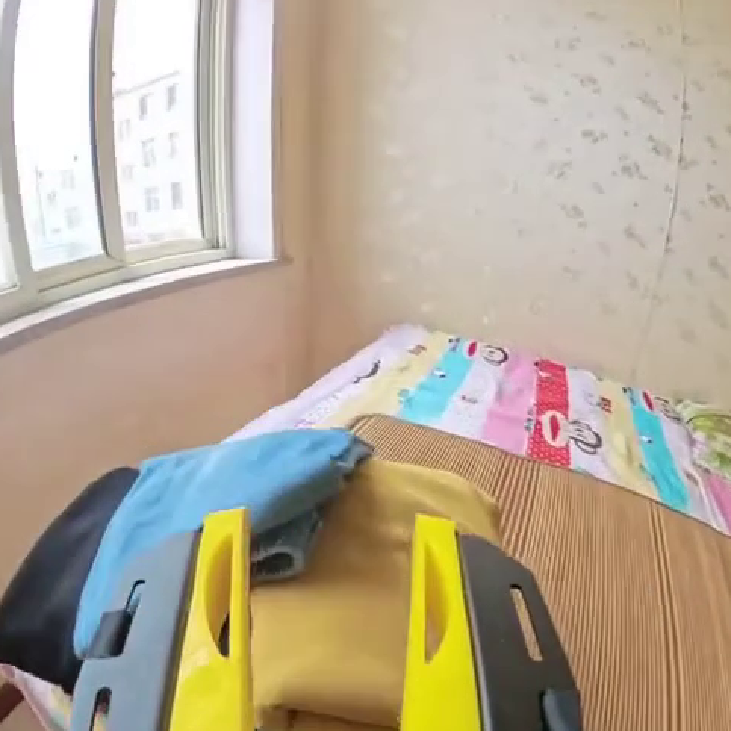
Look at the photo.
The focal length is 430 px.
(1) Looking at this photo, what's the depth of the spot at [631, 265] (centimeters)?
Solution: About 133.1 centimeters
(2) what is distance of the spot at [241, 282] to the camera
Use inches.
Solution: About 56.4 inches
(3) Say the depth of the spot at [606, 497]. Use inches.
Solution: About 31.5 inches
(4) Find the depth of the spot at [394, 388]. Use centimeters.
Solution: About 118.7 centimeters
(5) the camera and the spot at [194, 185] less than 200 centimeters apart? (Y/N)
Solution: Y
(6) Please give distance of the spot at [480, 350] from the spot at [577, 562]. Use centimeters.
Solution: About 100.1 centimeters
